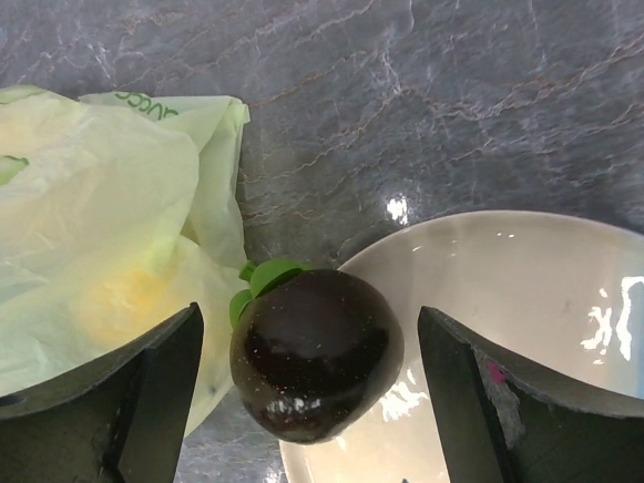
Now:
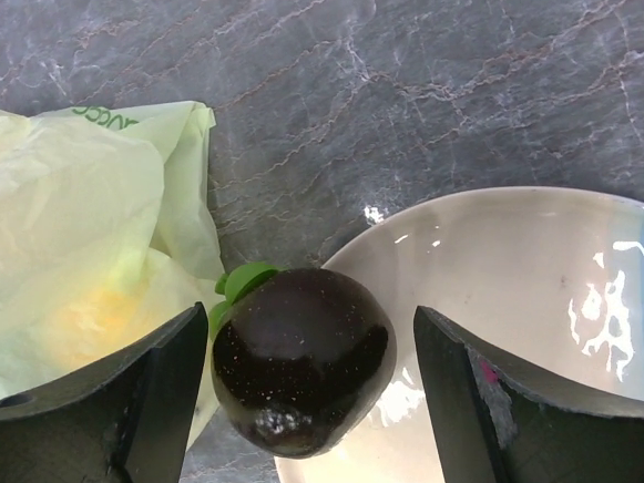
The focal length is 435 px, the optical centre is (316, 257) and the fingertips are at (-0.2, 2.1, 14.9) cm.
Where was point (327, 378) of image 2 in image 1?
[337, 378]
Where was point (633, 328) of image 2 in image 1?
[632, 353]
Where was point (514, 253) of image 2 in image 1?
[525, 272]
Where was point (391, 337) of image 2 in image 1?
[400, 342]
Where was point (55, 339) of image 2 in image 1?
[91, 313]
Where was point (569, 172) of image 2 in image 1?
[584, 201]
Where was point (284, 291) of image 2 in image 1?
[306, 293]
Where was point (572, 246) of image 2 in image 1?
[580, 273]
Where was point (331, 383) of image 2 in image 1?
[341, 383]
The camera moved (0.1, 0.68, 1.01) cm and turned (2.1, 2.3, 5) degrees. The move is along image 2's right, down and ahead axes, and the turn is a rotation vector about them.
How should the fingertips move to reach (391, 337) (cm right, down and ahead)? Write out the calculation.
Match in image 1: (400, 342)
Lens distortion: small
With the camera's turn undone = (400, 342) rotated by (-2.1, -2.3, -5) degrees = (390, 351)
Disparity in y = 351 - 337 = 14 px
Pixels from centre = 351 - 257 = 94 px
Depth = (focal length · move down - pixels from centre · move ahead) / disparity = (435 · 0.68 - 94 · 1.01) / 14 = (295.8 - 94.94) / 14 = 200.86 / 14 = 14.3 cm
Right of the camera = (x - centre x) · depth / focal length = (391 - 316) · 14.3 / 435 = 2.5 cm
Down from the camera = (y - centre y) · depth / focal length = (337 - 257) · 14.3 / 435 = 2.6 cm
From the fingertips = (right, down, depth) - fingertips = (2.5, 2.6, 14.3) - (-0.2, 2.1, 14.9) = (2.7, 0.5, -0.6) cm
Is that point where the fingertips would close? maybe
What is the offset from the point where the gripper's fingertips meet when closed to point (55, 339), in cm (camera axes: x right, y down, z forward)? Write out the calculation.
Match in image 1: (91, 313)
Lens distortion: small
With the camera's turn undone = (91, 313) rotated by (-2.1, -2.3, -5) degrees = (74, 351)
Disparity in x = 74 - 55 = 19 px
Pixels from centre = 74 - 316 = -242 px
Depth = (focal length · move right - pixels from centre · move ahead) / disparity = (435 · 0.1 - (-242) · 1.01) / 19 = (43.5 - (-244.42)) / 19 = 287.92 / 19 = 15.2 cm
Right of the camera = (x - centre x) · depth / focal length = (55 - 316) · 15.2 / 435 = -9.1 cm
Down from the camera = (y - centre y) · depth / focal length = (339 - 257) · 15.2 / 435 = 2.9 cm
From the fingertips = (right, down, depth) - fingertips = (-9.1, 2.9, 15.2) - (-0.2, 2.1, 14.9) = (-8.9, 0.8, 0.3) cm
Is that point where the fingertips would close? no
